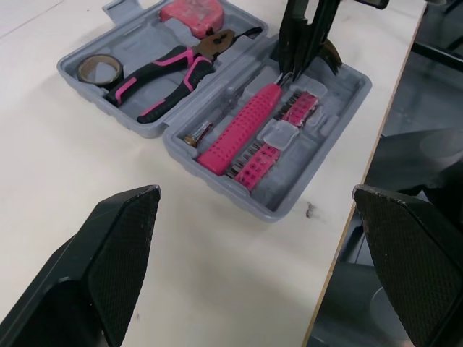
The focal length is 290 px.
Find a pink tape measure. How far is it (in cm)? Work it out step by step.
Pixel: (189, 13)
Opposite edges: (160, 19), (223, 19)
Span in the image = 223 - 160 = 63 px
Real span ≈ 7.0 cm
Distance from the camera = focal length * real span / span in the image = 290 * 7.0 / 63 = 32.2 cm
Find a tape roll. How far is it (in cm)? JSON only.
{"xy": [100, 69], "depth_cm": 27.3}
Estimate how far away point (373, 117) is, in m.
0.300
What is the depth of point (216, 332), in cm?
18.7
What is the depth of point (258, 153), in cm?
24.0
